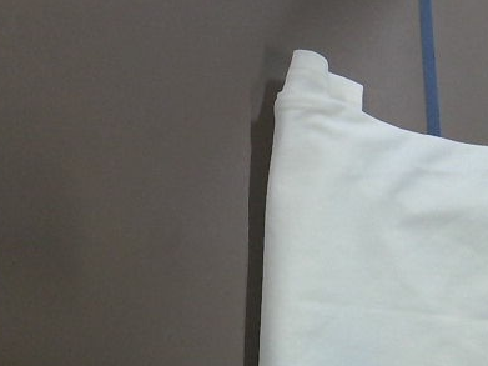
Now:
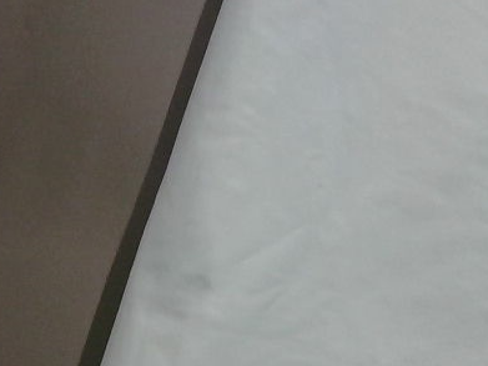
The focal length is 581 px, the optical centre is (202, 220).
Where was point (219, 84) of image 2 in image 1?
out of view
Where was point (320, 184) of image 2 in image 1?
out of view
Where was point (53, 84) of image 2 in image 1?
out of view
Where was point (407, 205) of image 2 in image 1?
out of view
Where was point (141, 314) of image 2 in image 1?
out of view
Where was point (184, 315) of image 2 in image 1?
out of view
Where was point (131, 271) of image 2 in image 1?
out of view
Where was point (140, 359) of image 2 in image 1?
out of view
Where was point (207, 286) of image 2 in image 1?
out of view
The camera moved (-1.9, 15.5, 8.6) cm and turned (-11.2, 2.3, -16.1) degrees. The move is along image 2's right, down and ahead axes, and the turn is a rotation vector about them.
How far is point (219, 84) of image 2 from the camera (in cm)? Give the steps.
Match in image 1: out of view, so can't triangulate
Estimated depth ≈ 24.6 cm
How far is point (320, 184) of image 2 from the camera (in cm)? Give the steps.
Match in image 1: out of view, so can't triangulate
Estimated depth ≈ 26.1 cm
